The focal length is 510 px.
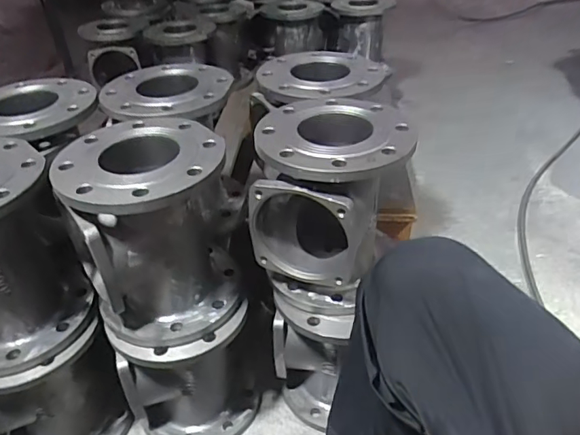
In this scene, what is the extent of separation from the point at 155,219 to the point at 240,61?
1.621 m

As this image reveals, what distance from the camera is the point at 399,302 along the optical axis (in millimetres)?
478

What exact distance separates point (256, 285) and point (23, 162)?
22.84 inches

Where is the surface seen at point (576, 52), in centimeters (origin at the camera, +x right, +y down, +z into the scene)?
(134.0, -76.9, 236.5)

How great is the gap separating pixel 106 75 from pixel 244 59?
68.9 centimetres

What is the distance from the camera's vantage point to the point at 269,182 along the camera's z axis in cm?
66.0

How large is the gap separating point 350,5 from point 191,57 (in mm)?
600

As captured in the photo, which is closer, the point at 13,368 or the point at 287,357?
the point at 13,368

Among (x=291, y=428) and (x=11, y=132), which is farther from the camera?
(x=291, y=428)

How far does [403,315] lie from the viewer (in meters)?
0.474

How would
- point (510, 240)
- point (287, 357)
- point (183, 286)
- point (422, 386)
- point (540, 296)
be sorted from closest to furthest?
point (422, 386), point (183, 286), point (287, 357), point (540, 296), point (510, 240)

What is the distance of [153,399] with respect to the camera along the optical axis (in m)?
0.805

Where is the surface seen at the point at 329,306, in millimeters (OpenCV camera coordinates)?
(59, 132, 747)

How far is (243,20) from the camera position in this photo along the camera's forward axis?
1850 millimetres

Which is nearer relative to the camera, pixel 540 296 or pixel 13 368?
pixel 13 368

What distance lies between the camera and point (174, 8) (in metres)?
1.985

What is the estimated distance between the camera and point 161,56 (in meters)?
1.568

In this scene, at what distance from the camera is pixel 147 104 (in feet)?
2.577

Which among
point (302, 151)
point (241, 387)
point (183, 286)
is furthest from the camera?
point (241, 387)

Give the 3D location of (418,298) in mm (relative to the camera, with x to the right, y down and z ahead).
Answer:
(120, 76, 476)

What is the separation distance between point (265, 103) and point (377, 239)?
30.7cm

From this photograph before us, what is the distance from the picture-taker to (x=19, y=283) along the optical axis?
67.7 centimetres

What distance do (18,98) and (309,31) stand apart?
115.5 centimetres
